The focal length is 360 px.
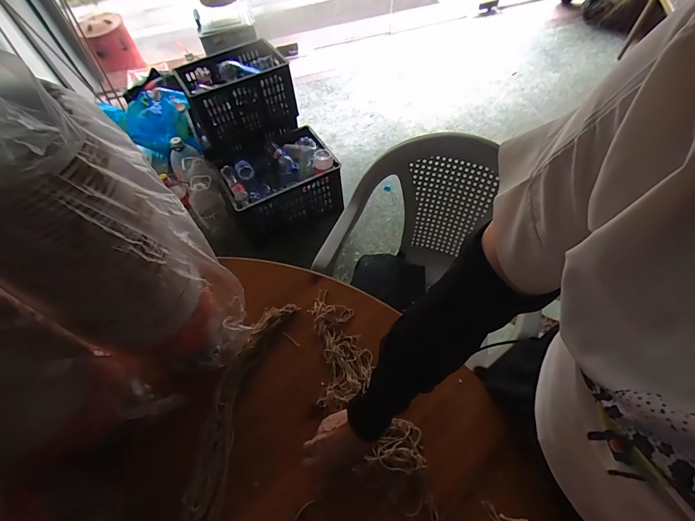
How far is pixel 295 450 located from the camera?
561 millimetres

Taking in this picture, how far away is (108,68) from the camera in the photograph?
219.2cm

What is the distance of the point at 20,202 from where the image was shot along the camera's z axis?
30.0 cm

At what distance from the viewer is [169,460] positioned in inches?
21.21

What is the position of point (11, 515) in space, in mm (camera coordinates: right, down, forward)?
(-421, 320, 448)

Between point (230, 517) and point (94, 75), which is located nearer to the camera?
point (230, 517)

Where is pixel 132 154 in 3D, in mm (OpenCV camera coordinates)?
(-229, -113, 381)

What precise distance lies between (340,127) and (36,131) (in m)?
1.978

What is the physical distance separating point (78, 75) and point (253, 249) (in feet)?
4.565

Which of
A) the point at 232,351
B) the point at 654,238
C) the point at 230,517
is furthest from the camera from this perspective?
the point at 232,351

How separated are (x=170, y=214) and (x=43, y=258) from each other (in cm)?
12.7

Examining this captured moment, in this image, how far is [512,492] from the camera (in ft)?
1.619

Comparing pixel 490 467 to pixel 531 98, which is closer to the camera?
pixel 490 467

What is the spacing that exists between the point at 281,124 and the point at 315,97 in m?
0.687

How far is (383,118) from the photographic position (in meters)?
2.147

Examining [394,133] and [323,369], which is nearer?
[323,369]

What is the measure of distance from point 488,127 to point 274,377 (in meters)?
2.015

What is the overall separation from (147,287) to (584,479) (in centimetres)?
50.0

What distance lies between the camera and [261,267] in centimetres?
73.9

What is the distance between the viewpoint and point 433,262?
1.140 meters

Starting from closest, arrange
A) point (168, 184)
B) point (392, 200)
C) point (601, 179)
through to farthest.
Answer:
point (601, 179), point (168, 184), point (392, 200)

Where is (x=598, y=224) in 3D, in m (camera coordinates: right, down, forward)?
(0.144, -0.020, 0.205)

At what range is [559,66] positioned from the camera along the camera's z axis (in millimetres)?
2307
